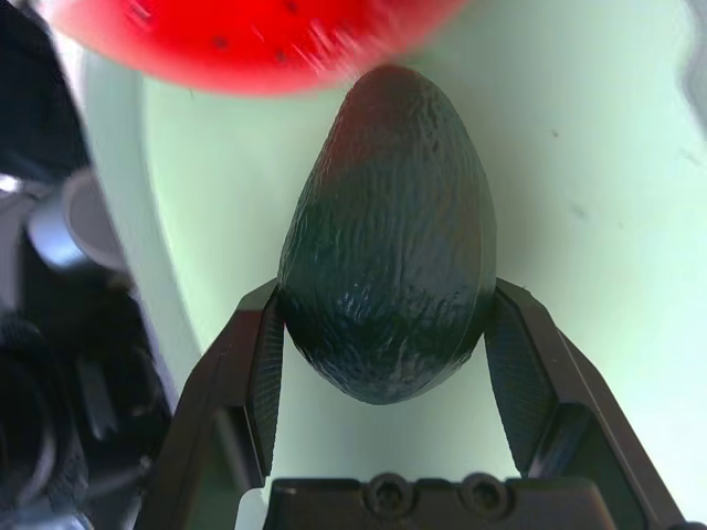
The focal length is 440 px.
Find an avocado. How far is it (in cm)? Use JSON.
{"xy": [387, 275], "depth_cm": 9.7}
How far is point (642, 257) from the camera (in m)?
0.135
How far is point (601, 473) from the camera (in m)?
0.071
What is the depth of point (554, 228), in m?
0.141
